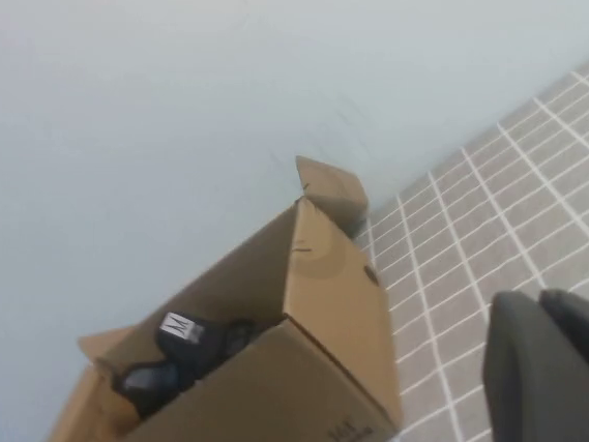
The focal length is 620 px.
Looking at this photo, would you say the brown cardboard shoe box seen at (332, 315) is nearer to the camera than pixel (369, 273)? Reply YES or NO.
YES
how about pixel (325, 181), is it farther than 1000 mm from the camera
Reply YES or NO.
NO
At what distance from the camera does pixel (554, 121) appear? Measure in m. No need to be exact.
About 0.65 m from the camera.
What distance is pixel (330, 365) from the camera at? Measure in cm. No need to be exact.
Looks like 42 cm.
